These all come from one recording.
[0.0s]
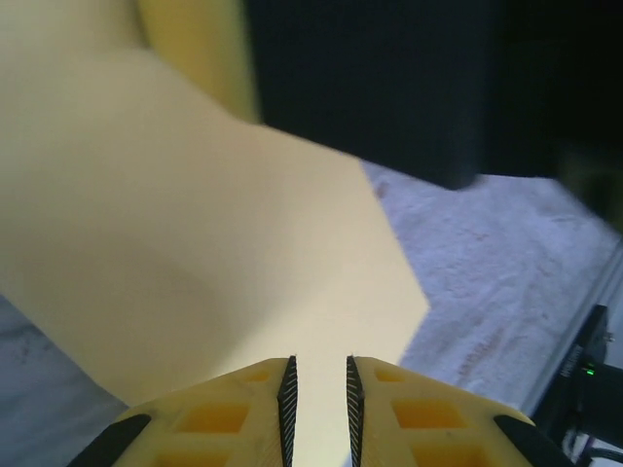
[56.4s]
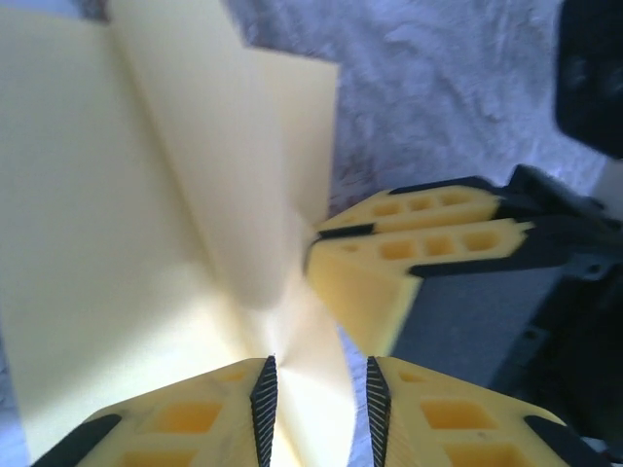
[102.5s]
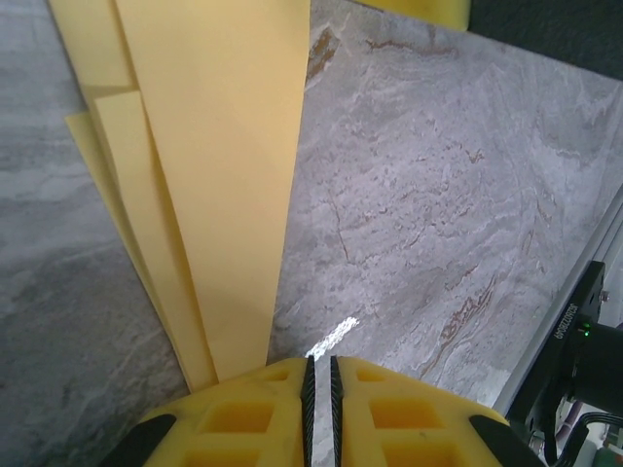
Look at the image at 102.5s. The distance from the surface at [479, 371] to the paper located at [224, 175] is 17.2 cm.
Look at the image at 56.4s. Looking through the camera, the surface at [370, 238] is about 11.9 cm away.
